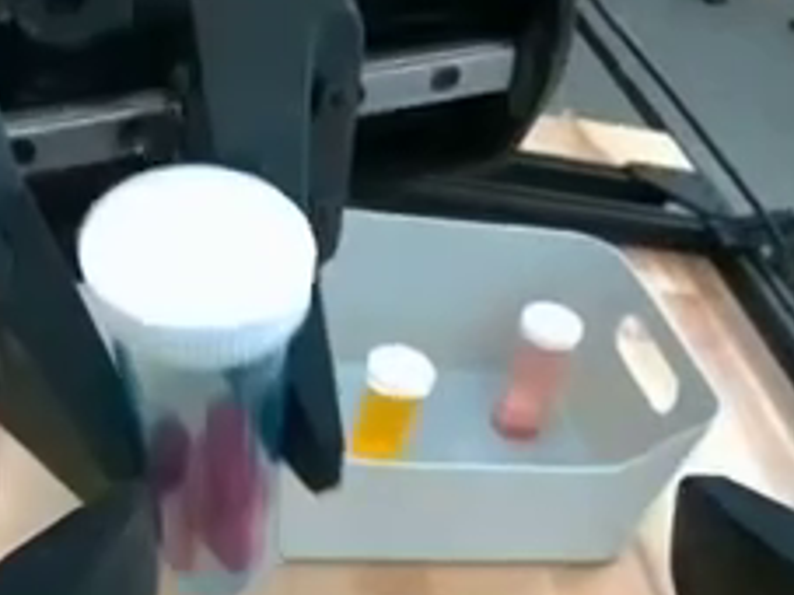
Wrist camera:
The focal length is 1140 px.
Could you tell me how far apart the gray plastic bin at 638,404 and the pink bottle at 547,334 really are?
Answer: 5.0cm
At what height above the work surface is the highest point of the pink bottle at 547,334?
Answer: 6.0cm
